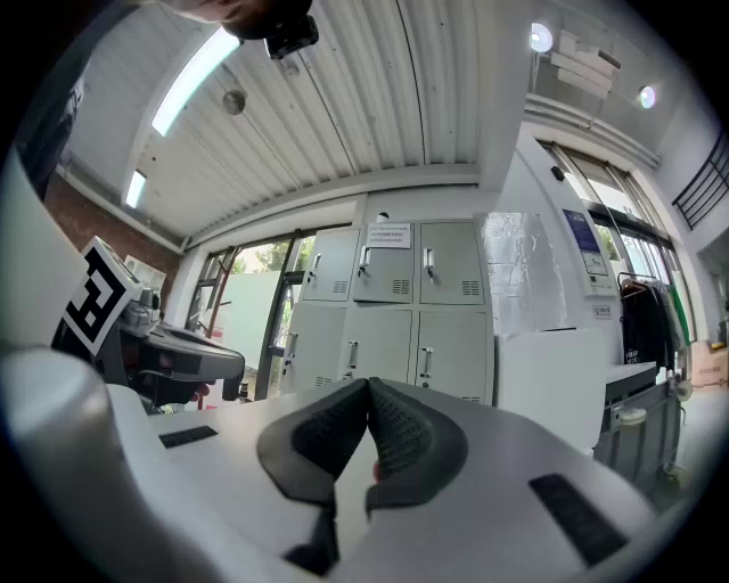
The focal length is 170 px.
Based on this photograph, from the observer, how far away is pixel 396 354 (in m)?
0.648

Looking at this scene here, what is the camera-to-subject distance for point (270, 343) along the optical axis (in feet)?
5.777

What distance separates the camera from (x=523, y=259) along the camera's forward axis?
674mm

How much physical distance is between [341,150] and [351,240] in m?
1.273

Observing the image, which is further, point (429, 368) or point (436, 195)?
point (436, 195)

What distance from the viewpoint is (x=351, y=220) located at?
1.972m

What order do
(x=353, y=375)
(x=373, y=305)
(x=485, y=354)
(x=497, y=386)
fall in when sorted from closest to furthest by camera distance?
(x=497, y=386) → (x=485, y=354) → (x=353, y=375) → (x=373, y=305)

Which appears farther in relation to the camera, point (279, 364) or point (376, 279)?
point (279, 364)

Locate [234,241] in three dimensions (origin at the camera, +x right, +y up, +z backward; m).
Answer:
(-2.432, 0.951, -2.592)

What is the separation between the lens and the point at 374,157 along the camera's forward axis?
4.864 ft

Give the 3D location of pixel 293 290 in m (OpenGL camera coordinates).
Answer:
(-0.918, 0.043, -2.006)

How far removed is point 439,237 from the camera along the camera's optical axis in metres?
0.773

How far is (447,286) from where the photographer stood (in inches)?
26.97

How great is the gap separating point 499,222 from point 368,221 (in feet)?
3.616

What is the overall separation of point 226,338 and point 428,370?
80.06 inches

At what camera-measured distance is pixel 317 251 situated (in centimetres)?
96.3

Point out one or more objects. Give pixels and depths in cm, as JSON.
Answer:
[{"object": "lockers", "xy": [393, 309], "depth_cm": 71.5}]

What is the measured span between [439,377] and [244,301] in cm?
265.1
